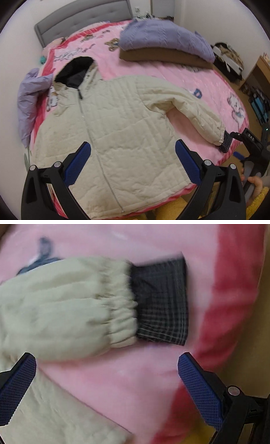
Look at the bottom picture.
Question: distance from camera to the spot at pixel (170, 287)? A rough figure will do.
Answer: Approximately 17 centimeters.

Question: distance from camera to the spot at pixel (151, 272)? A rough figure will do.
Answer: Approximately 18 centimeters.

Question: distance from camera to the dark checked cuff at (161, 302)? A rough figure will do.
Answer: Approximately 17 centimeters.

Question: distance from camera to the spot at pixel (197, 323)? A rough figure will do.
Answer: Approximately 17 centimeters.

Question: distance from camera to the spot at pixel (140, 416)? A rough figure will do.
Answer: Approximately 19 centimeters.

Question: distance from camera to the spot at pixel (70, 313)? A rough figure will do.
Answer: Approximately 18 centimeters.

